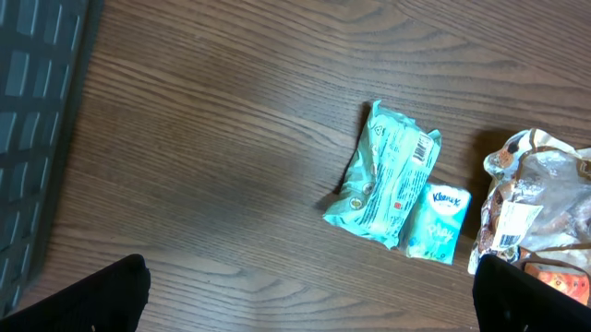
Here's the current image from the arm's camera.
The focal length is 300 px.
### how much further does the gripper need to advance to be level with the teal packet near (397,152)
0.180 m.

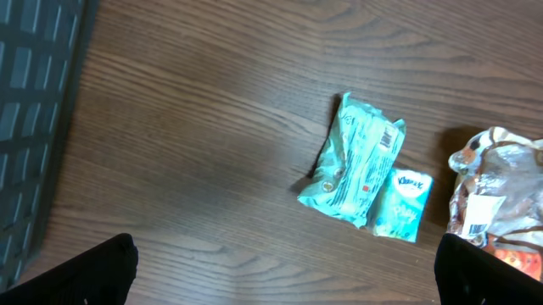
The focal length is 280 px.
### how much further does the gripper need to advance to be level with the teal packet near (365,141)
0.181 m.

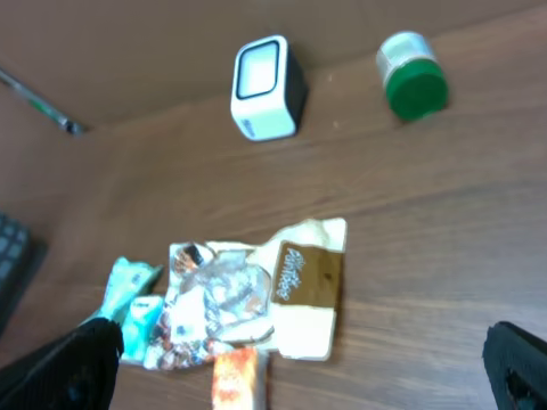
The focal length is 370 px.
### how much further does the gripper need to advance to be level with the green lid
0.349 m.

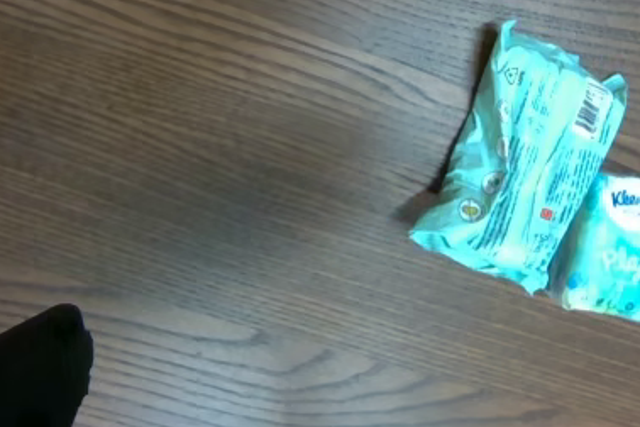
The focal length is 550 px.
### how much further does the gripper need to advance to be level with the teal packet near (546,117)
0.180 m.

